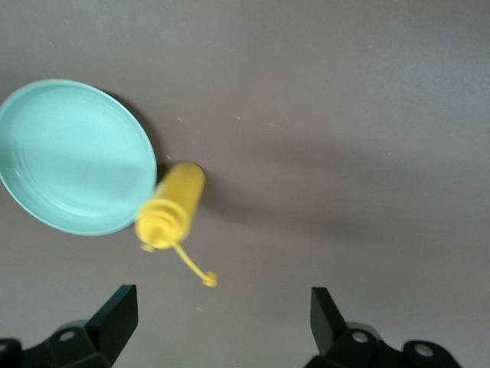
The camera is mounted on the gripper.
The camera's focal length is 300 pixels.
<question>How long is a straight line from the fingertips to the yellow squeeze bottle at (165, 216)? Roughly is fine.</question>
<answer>Looks like 5 inches.</answer>
